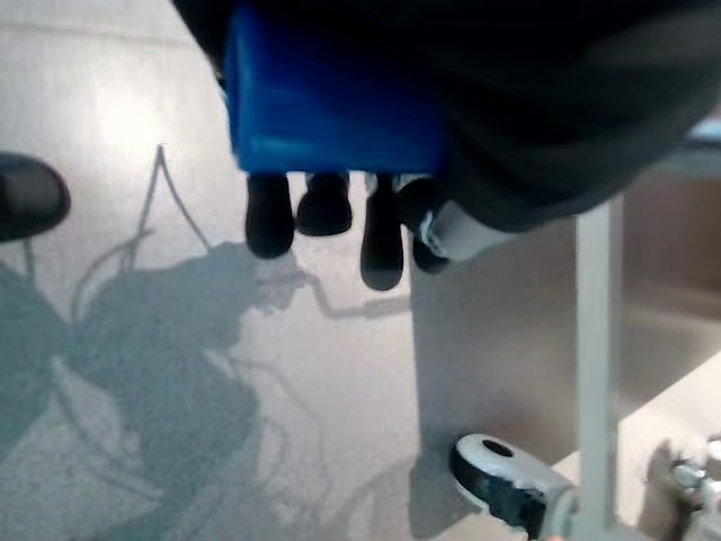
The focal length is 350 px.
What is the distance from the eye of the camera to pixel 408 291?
1.544ft

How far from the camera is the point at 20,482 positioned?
304mm

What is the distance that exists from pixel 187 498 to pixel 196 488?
12mm

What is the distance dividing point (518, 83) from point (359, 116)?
0.03 metres

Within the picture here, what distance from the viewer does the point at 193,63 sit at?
13.94 inches

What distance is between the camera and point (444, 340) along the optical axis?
505 millimetres

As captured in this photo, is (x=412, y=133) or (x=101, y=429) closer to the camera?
(x=412, y=133)

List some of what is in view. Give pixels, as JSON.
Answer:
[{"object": "bed castor", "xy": [506, 479]}]

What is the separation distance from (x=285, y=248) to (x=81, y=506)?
36.8cm

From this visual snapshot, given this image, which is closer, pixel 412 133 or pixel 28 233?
pixel 412 133

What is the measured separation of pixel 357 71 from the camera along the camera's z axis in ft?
0.23

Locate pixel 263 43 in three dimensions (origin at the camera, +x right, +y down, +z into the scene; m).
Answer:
(-0.019, -0.043, 0.063)

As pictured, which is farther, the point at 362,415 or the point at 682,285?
the point at 682,285

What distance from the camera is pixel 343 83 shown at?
68 mm

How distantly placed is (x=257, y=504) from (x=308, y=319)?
0.21 meters

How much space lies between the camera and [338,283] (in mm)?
428

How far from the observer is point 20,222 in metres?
0.29

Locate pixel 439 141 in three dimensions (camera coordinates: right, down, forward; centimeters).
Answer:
(1.5, -3.2, 7.7)
